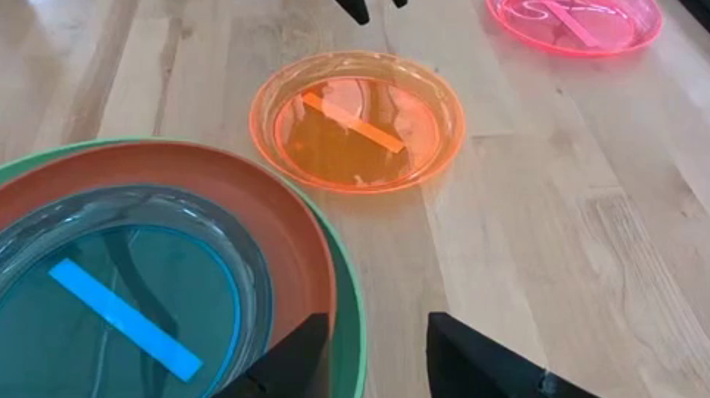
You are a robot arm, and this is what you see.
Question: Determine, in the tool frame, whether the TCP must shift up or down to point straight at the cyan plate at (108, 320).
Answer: down

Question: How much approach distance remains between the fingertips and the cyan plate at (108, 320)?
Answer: around 0.108 m

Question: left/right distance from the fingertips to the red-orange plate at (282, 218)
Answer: 0.035 m to the left

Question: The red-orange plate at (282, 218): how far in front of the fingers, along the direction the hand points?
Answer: around 0.143 m

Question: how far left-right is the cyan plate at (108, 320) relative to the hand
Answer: 0.119 m to the left

